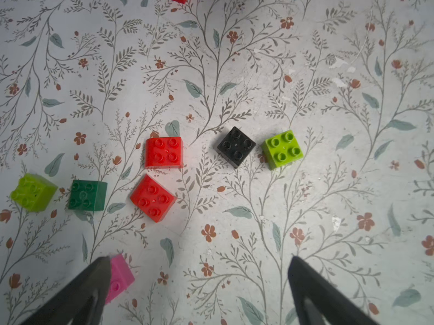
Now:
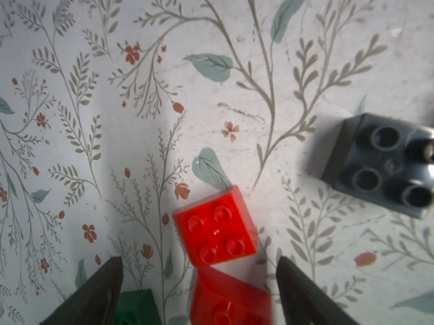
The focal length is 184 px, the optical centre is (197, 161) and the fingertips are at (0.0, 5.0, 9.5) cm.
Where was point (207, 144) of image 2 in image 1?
[177, 119]
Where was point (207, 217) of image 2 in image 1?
[165, 142]
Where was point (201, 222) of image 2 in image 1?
[161, 144]
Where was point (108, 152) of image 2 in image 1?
[121, 100]
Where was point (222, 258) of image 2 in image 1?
[164, 162]
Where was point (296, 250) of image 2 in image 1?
[196, 179]
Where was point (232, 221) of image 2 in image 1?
[175, 147]
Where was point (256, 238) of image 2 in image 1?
[182, 165]
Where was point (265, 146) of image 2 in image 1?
[201, 130]
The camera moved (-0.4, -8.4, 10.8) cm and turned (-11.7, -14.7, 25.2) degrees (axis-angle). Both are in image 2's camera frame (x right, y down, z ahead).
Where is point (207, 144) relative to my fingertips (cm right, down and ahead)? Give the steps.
Same point in image 1: (177, 119)
Lens distortion: small
Corrected for the turn = (177, 119) rotated by (11.7, 14.7, -25.2) degrees = (198, 82)
Shift in y = 82 − 144 = -62 px
Pixels from centre = 82 − 161 = -79 px
Depth = (focal length × move down − pixels from centre × move ahead) / shift = (184 × (-8.4) − (-79) × 10.8) / (-62) = (-1545.6 − (-853.2)) / (-62) = -692.4 / (-62) = 11.2 cm
Right of the camera = (x − centre x) × depth / focal length = (207 − 197) × 11.2 / 184 = 0.6 cm
Down from the camera = (y − centre y) × depth / focal length = (144 − 161) × 11.2 / 184 = -1.0 cm
From the fingertips = (right, down, depth) − fingertips = (0.6, -1.0, 11.2) − (0.0, 5.0, 9.5) = (0.6, -6.0, 1.7) cm
If I closed now, would that point be between the fingertips? no
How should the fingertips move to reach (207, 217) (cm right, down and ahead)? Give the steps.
Same point in image 1: (165, 142)
Lens distortion: small
Corrected for the turn = (165, 142) rotated by (11.7, 14.7, -25.2) degrees = (197, 110)
Shift in y = 110 − 217 = -107 px
Pixels from centre = 110 − 161 = -51 px
Depth = (focal length × move down − pixels from centre × move ahead) / shift = (184 × (-8.4) − (-51) × 10.8) / (-107) = (-1545.6 − (-550.8)) / (-107) = -994.8 / (-107) = 9.3 cm
Right of the camera ≈ 0.6 cm
Down from the camera ≈ 2.7 cm
From the fingertips = (right, down, depth) − fingertips = (0.6, 2.7, 9.3) − (0.0, 5.0, 9.5) = (0.6, -2.3, -0.2) cm
If I closed now, would that point be between the fingertips? no
